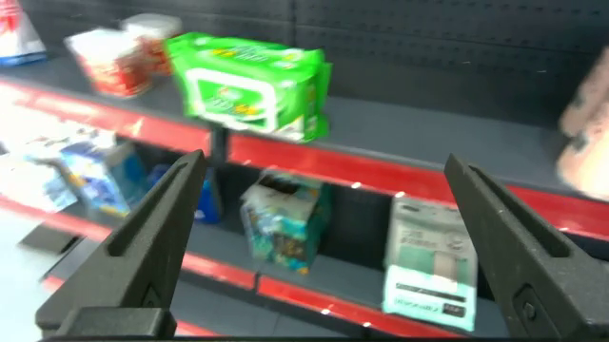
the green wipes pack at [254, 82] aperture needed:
113 millimetres.
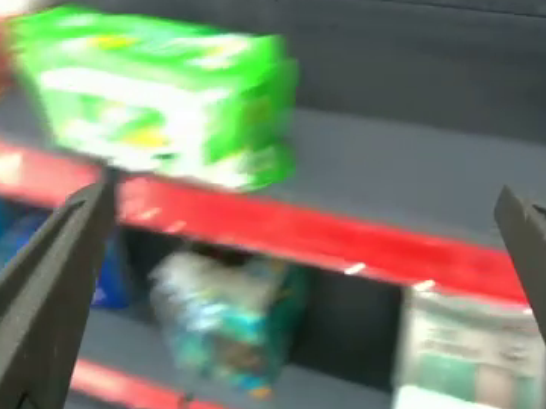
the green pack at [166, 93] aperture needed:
115 millimetres.
